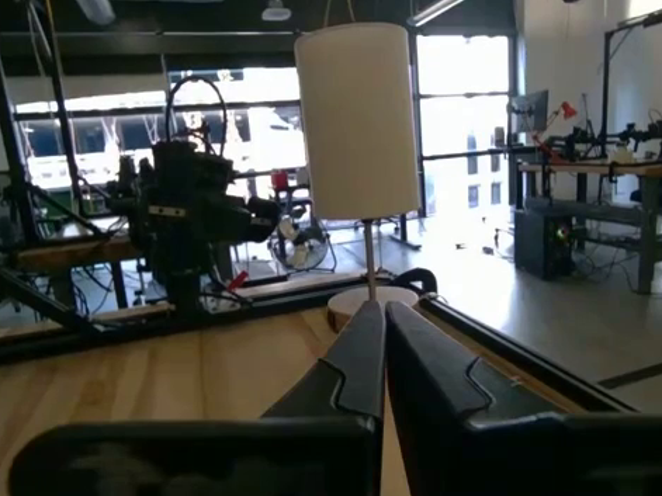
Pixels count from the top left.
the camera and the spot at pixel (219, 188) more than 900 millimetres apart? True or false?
False
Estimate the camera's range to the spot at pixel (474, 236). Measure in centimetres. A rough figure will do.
471 centimetres
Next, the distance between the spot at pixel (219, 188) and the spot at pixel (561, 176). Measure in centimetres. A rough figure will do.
385 centimetres
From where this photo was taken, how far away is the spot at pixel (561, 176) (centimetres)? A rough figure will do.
380 centimetres
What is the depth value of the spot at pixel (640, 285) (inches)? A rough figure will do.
119 inches
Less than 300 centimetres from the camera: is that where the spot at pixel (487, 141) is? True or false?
False
